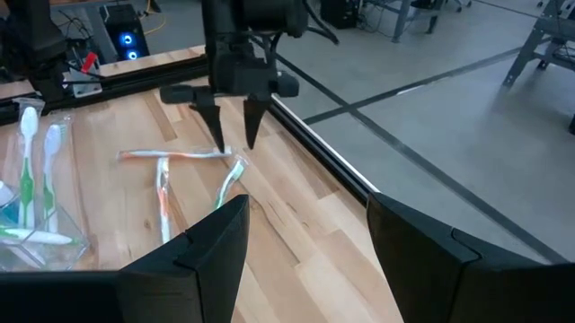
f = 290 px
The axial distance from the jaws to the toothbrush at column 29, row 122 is 208 mm.
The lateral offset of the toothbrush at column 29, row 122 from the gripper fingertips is 285 mm to the left.
